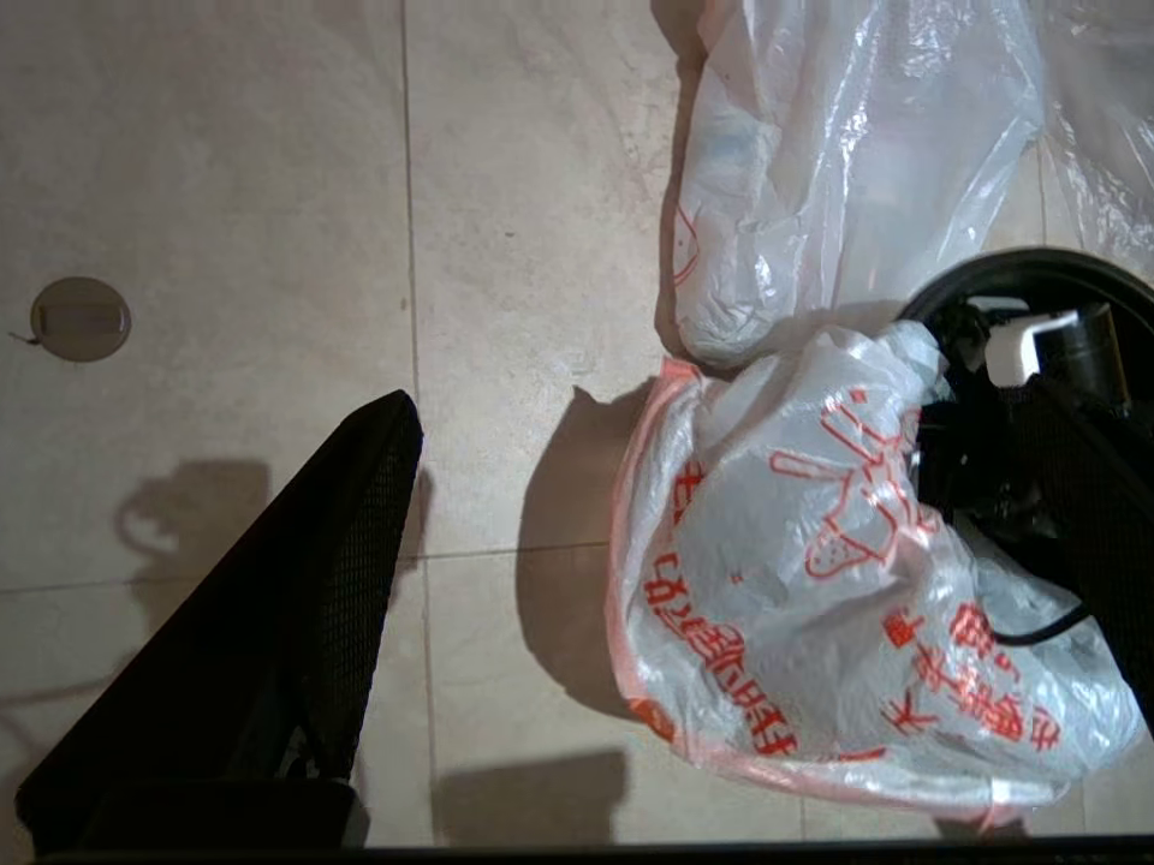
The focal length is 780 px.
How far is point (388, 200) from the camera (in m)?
0.598
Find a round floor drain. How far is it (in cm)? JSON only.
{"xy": [81, 318], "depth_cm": 53.3}
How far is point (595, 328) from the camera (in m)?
0.643
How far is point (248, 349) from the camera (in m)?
0.565
